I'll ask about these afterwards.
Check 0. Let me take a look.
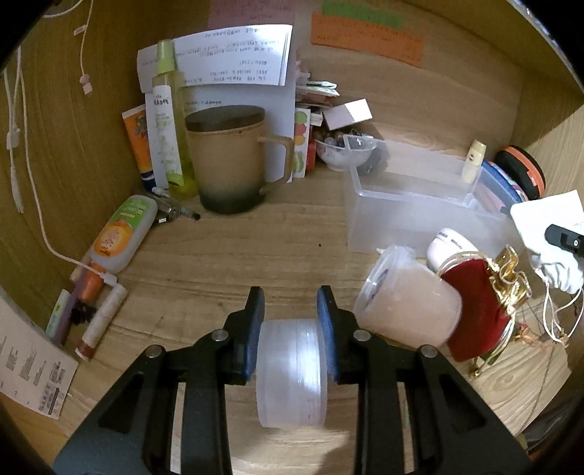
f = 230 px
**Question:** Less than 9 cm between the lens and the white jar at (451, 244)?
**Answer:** no

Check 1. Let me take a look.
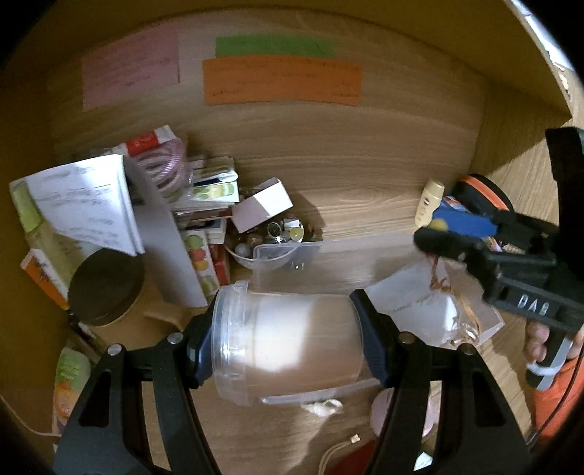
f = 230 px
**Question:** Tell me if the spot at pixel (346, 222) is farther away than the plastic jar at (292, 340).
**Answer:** yes

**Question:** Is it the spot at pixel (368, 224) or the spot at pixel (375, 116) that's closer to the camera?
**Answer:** The spot at pixel (375, 116) is nearer the lens.

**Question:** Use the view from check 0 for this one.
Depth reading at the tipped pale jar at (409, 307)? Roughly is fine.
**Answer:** Around 12 cm.

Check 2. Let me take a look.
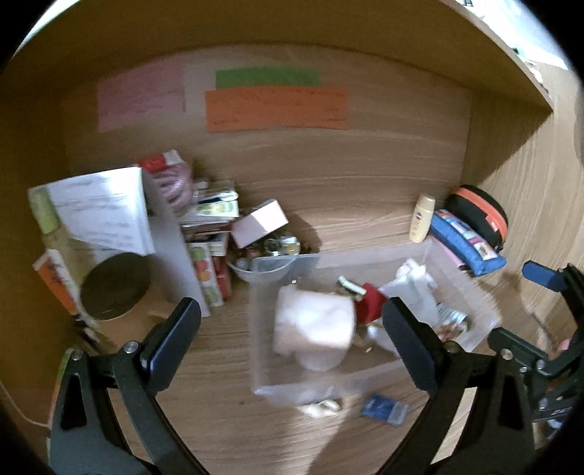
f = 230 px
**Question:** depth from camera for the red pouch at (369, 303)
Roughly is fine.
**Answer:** It's roughly 25 cm from the lens.

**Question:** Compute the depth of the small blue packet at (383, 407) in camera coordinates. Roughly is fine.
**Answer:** That's 16 cm.

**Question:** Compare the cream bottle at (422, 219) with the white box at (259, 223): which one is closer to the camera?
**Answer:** The white box is in front.

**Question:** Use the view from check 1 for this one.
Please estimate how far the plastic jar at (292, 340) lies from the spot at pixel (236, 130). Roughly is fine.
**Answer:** Roughly 26 cm.

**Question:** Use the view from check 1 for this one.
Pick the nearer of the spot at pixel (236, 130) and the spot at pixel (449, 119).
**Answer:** The spot at pixel (236, 130), by the look of it.

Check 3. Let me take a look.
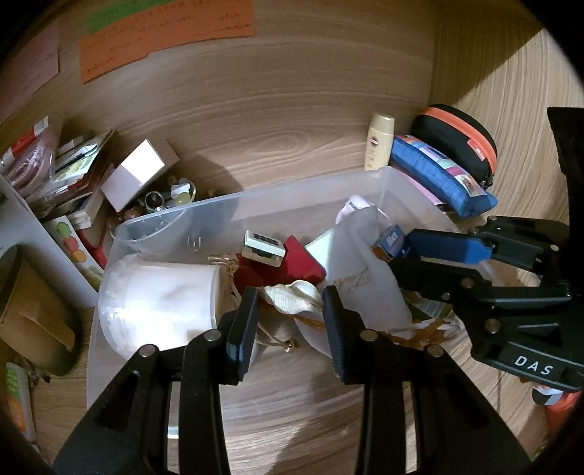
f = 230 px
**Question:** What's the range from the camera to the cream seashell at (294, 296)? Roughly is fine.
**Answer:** The cream seashell at (294, 296) sits about 12 cm away.

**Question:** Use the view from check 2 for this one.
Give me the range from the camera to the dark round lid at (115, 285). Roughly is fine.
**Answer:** Close to 16 cm.

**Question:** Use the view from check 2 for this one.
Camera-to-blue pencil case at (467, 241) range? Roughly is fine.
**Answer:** Its depth is about 31 cm.

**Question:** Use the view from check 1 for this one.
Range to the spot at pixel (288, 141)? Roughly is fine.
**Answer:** It's about 29 cm away.

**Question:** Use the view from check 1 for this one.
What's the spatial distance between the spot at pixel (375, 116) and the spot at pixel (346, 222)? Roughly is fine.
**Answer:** 19 cm

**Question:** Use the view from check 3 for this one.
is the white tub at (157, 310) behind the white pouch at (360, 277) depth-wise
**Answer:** no

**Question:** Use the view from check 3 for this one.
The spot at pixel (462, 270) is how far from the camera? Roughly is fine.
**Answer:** 8 cm or so.

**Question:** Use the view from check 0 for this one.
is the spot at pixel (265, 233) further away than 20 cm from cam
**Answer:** yes

